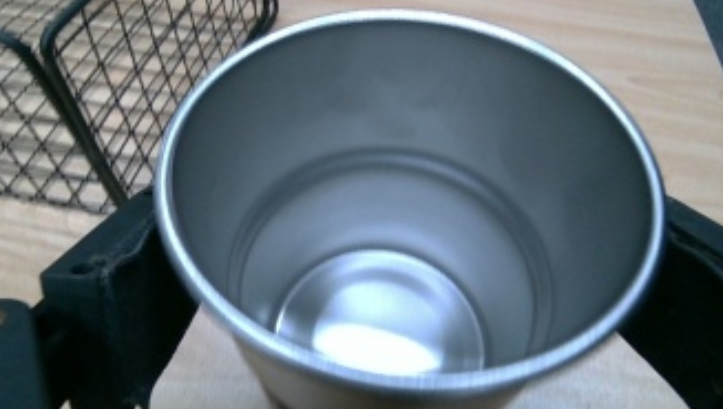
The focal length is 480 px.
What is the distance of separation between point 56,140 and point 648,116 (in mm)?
248

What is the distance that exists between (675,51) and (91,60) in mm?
284

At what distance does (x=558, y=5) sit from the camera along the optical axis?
260mm

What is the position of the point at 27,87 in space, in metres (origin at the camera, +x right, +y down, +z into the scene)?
(-0.146, -0.051, 0.205)

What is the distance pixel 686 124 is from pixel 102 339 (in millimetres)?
230

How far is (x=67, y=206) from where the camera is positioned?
0.171m

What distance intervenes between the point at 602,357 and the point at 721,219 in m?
0.079

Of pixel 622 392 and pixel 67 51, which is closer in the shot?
pixel 622 392

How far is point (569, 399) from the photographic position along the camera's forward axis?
0.446 ft

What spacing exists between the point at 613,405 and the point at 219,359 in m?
0.111

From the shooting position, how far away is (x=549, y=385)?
0.138 m

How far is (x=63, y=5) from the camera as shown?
252 mm

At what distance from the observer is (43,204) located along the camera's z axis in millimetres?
171

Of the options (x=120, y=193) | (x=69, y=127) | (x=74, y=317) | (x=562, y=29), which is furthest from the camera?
(x=562, y=29)

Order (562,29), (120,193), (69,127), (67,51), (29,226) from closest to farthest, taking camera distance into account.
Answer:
(69,127)
(120,193)
(29,226)
(67,51)
(562,29)

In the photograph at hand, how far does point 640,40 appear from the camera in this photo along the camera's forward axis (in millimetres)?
242

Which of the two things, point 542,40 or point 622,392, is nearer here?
point 622,392

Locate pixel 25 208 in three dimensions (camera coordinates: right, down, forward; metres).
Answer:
(-0.121, 0.002, 0.170)

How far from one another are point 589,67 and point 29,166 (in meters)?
0.246

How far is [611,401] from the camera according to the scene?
0.136m

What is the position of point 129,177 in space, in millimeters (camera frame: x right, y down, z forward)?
(-88, -10, 179)

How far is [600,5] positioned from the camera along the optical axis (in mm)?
261

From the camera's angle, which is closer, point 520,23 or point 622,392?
point 622,392
